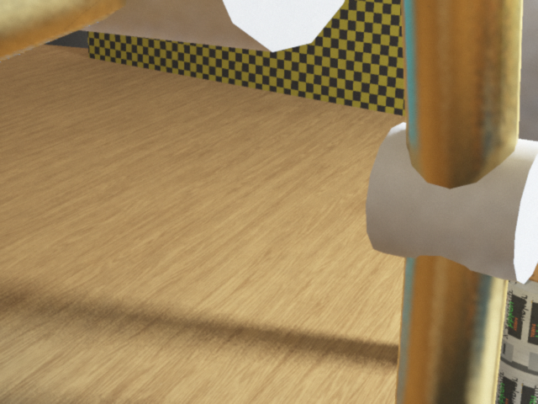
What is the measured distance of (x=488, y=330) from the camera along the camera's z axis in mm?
471

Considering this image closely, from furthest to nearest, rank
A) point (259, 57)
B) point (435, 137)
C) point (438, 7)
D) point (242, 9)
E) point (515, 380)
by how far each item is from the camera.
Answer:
1. point (259, 57)
2. point (515, 380)
3. point (435, 137)
4. point (438, 7)
5. point (242, 9)

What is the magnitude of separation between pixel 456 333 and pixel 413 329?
0.078ft

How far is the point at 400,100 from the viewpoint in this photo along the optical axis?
4300 mm

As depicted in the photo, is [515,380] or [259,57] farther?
[259,57]

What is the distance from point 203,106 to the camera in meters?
4.426

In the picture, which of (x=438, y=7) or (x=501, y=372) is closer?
(x=438, y=7)

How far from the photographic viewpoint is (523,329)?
0.549m

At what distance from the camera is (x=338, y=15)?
173.66 inches

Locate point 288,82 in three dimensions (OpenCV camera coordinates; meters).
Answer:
(0.101, -0.606, 4.701)

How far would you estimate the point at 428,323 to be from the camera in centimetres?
47.1

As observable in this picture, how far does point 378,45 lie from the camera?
430.5cm

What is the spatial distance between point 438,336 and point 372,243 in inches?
2.26

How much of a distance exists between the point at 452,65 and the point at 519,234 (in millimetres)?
87

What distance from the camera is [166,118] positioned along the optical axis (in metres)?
4.182

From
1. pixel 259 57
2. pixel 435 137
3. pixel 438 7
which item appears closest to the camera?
pixel 438 7

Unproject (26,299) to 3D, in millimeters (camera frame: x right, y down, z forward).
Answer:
(-607, 243, 2309)

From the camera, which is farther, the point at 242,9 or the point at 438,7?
the point at 438,7

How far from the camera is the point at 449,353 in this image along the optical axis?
1.544 feet

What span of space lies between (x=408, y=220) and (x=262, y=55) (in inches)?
172.67

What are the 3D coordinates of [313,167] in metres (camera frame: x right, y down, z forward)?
(0.169, -0.128, 3.464)

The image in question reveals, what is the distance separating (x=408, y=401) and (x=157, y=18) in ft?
1.190

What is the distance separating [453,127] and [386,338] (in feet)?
5.775
